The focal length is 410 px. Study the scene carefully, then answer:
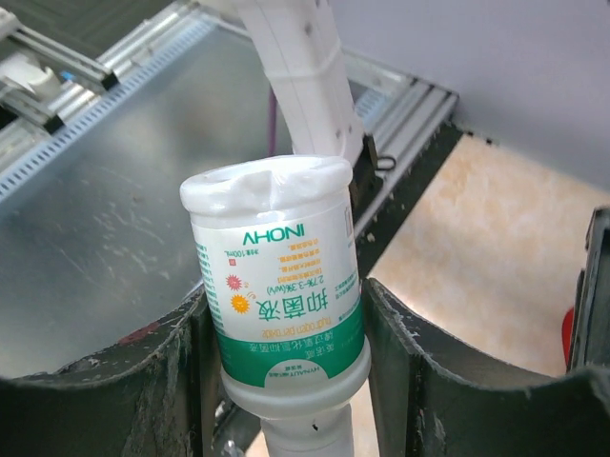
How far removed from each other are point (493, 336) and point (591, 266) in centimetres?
31.1

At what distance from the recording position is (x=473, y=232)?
1.740 ft

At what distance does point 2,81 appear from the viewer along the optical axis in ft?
2.36

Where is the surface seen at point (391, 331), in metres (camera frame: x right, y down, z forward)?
(0.020, 0.024, 0.096)

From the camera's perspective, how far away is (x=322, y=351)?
4.13 inches

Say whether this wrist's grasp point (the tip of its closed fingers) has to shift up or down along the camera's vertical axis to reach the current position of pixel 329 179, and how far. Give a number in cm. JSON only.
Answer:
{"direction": "up", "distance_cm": 3.3}

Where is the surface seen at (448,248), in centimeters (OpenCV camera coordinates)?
(18.2, 2.5, 52.2)

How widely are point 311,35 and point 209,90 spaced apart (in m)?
0.44

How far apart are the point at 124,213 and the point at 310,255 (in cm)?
54.4

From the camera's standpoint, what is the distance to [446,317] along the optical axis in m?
0.48

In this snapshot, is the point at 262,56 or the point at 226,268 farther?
the point at 262,56

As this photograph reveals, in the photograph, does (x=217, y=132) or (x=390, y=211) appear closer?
(x=390, y=211)

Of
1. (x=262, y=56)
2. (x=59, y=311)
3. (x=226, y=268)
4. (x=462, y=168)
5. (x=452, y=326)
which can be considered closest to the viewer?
(x=226, y=268)

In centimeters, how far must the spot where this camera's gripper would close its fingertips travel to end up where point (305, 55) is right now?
21.9

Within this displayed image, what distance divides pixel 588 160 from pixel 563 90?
118 mm

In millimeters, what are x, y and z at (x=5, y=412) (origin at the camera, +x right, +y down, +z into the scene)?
(-28, 17, 38)

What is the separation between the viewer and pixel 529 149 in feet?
2.10

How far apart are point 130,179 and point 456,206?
46.7 cm

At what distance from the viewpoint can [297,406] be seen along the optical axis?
105mm

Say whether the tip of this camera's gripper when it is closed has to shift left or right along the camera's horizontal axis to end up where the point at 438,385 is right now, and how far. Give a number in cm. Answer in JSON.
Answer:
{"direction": "right", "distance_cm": 2.4}

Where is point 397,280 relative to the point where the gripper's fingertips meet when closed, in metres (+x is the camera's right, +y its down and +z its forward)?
(0.117, 0.042, 0.356)

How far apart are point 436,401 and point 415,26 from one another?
0.65 meters

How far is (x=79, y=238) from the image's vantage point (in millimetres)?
563

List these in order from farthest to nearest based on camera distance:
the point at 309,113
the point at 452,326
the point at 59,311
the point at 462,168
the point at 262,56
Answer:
the point at 462,168
the point at 59,311
the point at 452,326
the point at 309,113
the point at 262,56

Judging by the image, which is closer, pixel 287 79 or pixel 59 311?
pixel 287 79

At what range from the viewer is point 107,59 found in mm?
756

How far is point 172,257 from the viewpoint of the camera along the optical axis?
0.54m
